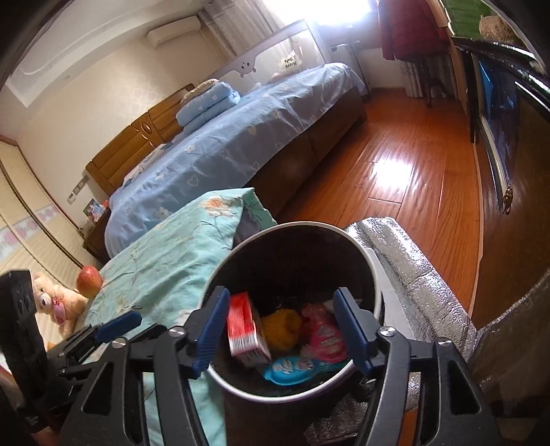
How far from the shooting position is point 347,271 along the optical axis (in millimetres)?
249

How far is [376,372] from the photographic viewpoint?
0.061m

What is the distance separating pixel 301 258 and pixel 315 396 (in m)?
0.181

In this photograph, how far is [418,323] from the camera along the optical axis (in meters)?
0.313

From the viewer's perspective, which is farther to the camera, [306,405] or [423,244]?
[423,244]

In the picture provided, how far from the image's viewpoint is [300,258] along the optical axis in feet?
0.923

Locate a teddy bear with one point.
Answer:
[55, 302]

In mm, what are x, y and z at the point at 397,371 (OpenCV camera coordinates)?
(40, 46, 52)

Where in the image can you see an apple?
[88,276]

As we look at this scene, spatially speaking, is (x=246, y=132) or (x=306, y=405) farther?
(x=246, y=132)

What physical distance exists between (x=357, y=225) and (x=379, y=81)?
2.154 meters

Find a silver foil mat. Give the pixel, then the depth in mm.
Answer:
(413, 274), 367 mm

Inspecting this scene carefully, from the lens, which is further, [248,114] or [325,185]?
[325,185]

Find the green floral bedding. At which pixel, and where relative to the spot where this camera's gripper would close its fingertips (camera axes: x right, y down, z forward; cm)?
(165, 261), offset (-18.8, 0.6, 18.0)

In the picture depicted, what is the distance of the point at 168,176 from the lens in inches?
24.43

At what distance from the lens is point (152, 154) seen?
188.5 cm

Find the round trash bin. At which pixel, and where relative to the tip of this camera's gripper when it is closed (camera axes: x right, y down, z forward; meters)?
[304,263], offset (0.032, 0.001, 0.155)

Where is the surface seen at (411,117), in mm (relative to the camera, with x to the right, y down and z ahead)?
(995, -893, 1181)

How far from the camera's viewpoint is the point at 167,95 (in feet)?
6.757

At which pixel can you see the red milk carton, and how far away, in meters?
[245,329], 0.214 meters

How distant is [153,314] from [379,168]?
3.588 ft

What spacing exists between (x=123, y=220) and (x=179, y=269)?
478mm

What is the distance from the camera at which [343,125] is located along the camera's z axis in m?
1.198
